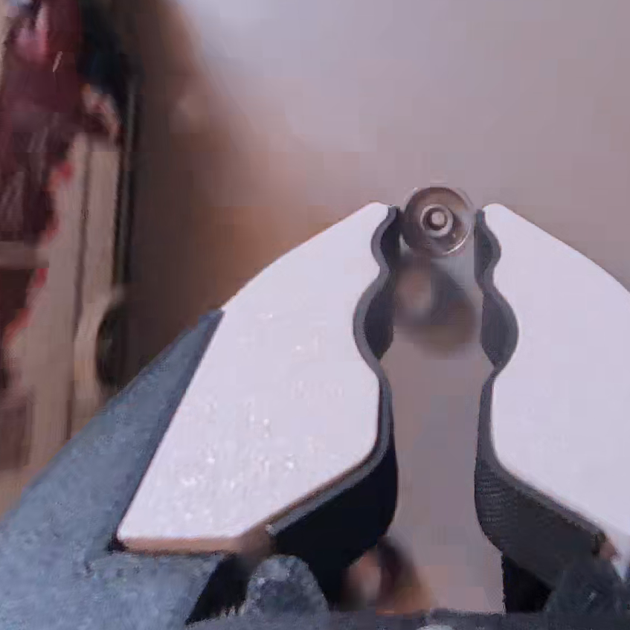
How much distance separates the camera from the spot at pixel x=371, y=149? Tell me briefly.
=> Roughly 18.1cm.
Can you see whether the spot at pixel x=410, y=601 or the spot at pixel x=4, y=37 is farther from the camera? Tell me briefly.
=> the spot at pixel x=410, y=601
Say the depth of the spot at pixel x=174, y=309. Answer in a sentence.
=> The depth is 19.7cm.
